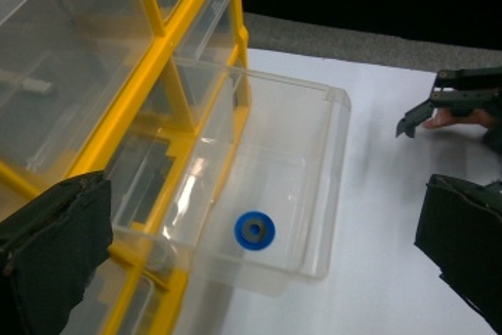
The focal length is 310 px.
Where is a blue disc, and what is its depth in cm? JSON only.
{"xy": [253, 226], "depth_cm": 22.4}
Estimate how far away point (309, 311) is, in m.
0.30
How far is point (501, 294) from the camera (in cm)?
6.8
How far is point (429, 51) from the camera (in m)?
1.28
